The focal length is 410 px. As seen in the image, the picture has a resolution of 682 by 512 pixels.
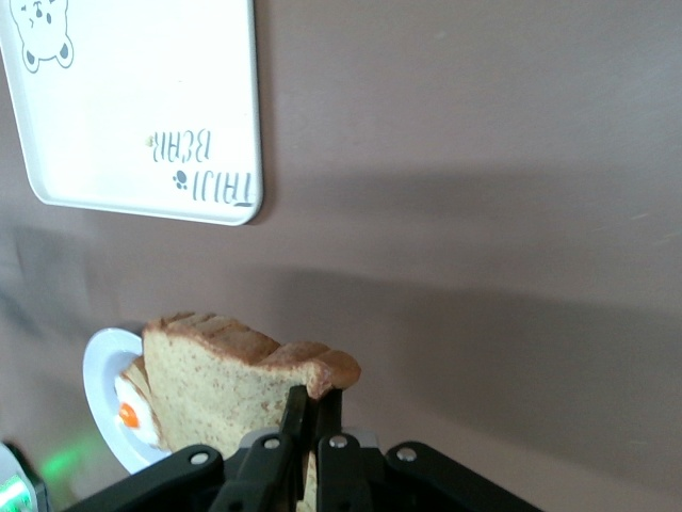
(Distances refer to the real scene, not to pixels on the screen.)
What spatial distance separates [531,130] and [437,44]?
3.27 inches

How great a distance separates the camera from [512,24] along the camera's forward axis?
244 mm

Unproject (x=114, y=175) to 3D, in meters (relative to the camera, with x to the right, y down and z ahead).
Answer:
(-0.257, -0.092, 0.459)

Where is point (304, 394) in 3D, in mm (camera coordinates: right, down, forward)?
(-14, 49, 149)

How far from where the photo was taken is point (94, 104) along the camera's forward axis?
44.7 cm

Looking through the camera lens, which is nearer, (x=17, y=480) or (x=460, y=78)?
(x=460, y=78)

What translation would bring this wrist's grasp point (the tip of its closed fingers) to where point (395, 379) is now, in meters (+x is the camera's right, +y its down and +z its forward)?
(0.054, 0.041, 0.177)

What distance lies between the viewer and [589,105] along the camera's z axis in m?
0.235

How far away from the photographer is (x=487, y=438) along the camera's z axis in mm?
313

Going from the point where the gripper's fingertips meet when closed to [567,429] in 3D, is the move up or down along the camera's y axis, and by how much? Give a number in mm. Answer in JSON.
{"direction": "down", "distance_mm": 59}

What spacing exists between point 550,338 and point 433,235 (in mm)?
105

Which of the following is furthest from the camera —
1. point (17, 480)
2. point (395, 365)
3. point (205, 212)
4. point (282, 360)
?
point (17, 480)

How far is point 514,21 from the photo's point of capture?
0.243 m

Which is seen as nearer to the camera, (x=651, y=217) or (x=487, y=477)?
(x=651, y=217)

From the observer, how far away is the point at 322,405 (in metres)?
0.144

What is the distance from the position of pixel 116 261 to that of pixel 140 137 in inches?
6.35

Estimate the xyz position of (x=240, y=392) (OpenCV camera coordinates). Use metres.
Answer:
(-0.041, 0.054, 0.164)

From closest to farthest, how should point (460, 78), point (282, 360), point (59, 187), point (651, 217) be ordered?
point (282, 360) → point (651, 217) → point (460, 78) → point (59, 187)

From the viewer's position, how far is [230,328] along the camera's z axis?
0.610 ft

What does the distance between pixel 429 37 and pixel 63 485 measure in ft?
2.994

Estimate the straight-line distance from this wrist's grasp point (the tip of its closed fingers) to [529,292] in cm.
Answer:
17.8

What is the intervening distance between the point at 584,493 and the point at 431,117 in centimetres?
28.3

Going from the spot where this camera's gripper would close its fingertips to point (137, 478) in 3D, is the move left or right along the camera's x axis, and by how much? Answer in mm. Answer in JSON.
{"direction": "left", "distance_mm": 40}

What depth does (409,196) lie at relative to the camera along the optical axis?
11.80 inches

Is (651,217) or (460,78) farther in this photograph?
(460,78)

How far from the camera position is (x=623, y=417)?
0.264 m

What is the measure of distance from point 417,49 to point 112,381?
1.663 ft
